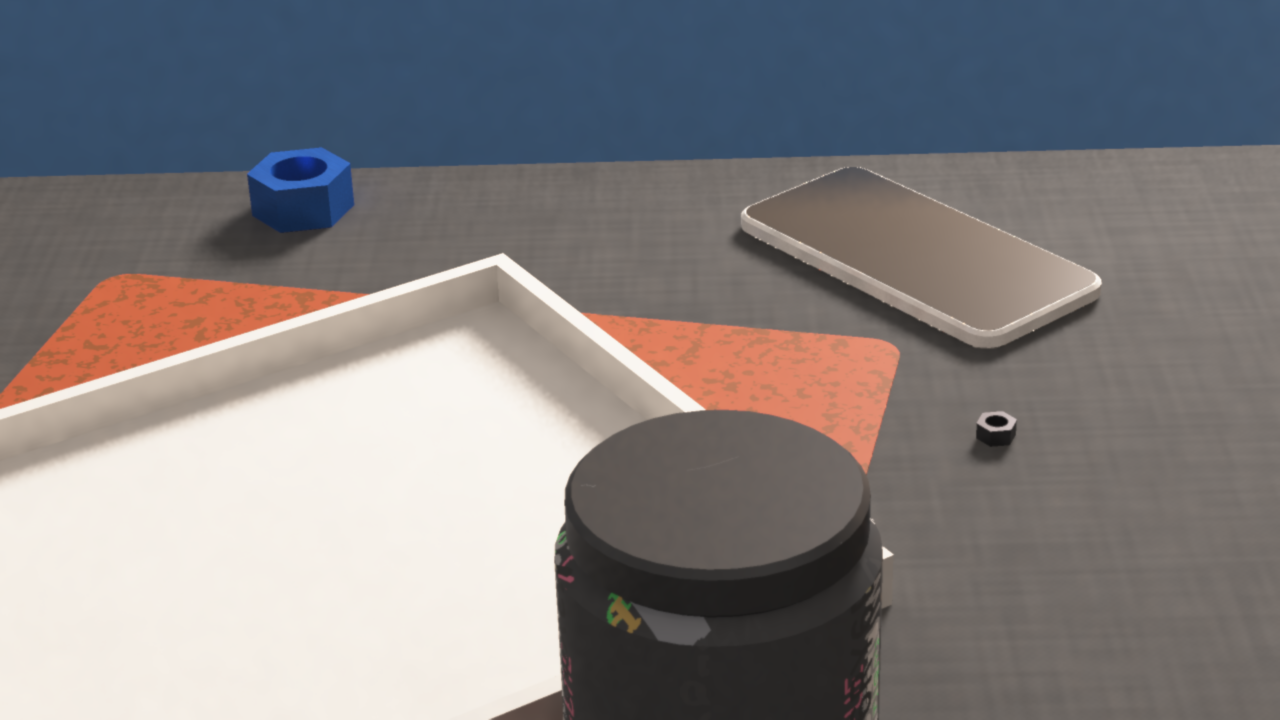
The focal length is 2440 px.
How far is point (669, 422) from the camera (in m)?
0.68
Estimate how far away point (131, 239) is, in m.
1.04
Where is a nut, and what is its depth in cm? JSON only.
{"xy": [996, 429], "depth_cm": 87.4}
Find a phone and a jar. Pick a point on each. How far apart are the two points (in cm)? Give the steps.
Phone: pixel (922, 256), depth ≈ 98.8 cm
Jar: pixel (719, 574), depth ≈ 61.4 cm
Difference across the image ≈ 13.5 cm
Depth difference = 98.8 − 61.4 = 37.4 cm
Straight-line distance = √(difference across the image² + depth difference²) = √(13.5² + 37.4²) = 39.8 cm
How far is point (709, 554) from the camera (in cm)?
62.0
